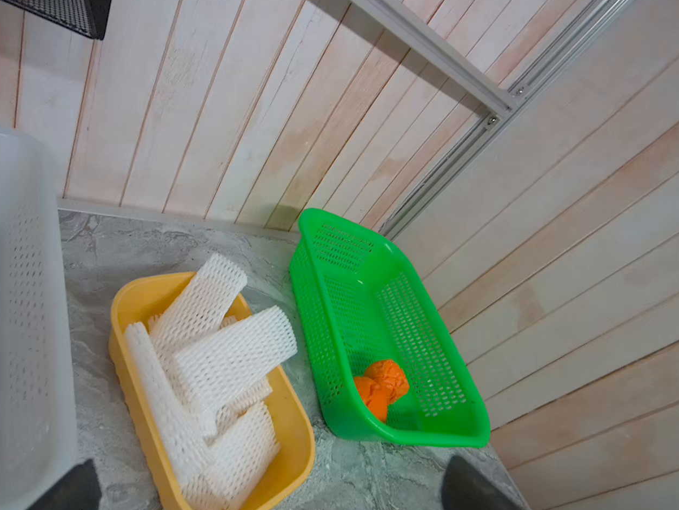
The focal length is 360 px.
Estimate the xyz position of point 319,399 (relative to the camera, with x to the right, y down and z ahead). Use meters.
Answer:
(-0.032, 0.185, 0.496)

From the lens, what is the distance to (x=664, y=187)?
25.53 inches

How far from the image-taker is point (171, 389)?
29.4cm

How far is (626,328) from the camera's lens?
661 mm

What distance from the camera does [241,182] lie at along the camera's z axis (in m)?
0.600

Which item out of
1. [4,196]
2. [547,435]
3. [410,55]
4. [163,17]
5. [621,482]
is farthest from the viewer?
[547,435]

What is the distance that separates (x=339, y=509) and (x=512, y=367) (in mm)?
467

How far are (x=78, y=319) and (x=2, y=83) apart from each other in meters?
0.246

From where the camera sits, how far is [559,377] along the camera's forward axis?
2.325 ft

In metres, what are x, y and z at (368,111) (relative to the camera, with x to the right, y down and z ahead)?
(0.041, -0.224, 0.638)

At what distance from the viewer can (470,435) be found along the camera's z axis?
1.705ft

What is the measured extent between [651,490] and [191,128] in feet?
2.739

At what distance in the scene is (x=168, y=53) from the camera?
15.96 inches

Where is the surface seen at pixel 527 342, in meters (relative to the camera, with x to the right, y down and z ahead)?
(0.332, 0.152, 0.743)

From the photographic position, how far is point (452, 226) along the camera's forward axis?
839mm

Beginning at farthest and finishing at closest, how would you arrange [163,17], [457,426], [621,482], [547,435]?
[547,435]
[621,482]
[457,426]
[163,17]

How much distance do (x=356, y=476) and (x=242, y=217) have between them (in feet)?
1.409

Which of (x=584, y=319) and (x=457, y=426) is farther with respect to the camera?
(x=584, y=319)

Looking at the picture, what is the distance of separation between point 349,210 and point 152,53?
0.493m

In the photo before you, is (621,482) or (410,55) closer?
(410,55)

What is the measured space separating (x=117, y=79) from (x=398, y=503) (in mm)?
595

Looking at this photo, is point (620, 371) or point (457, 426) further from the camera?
point (620, 371)

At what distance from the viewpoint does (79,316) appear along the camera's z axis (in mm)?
347
